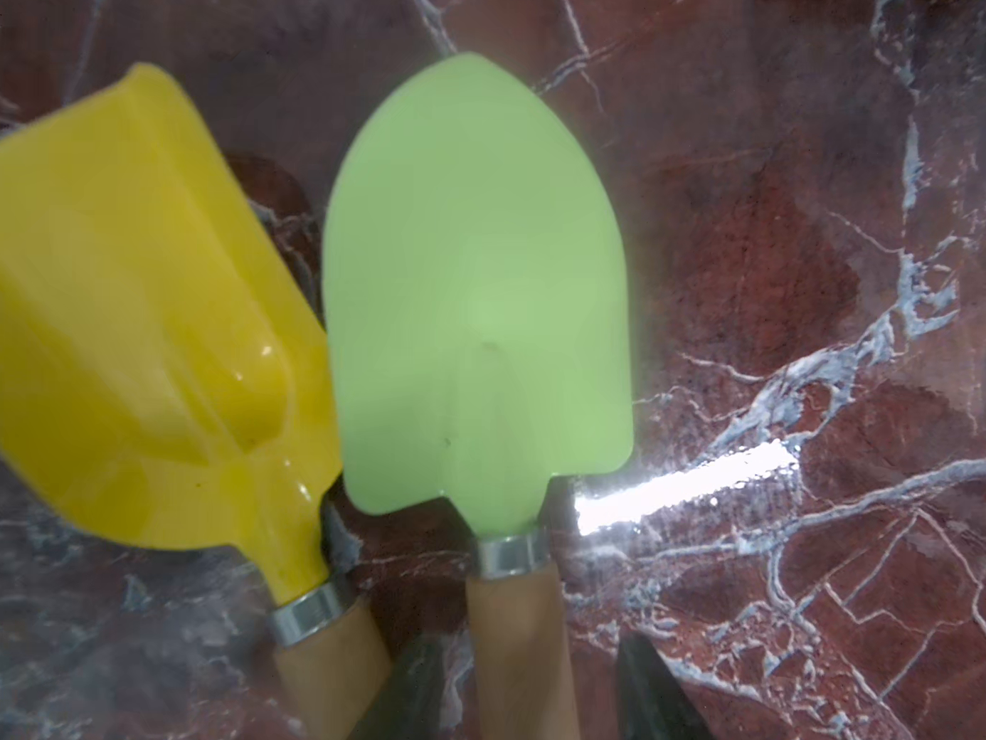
In the gripper's frame, where vertically is the yellow shovel located at x=69, y=272 compared with the gripper's line of pointing? Answer: Up: 6.4 cm.
If the gripper were to line up with the yellow shovel located at x=69, y=272, would it shift left or right? Answer: Left.
How far does the hand need to go straight ahead to be even with the yellow shovel located at x=69, y=272? Answer: 3.2 cm.
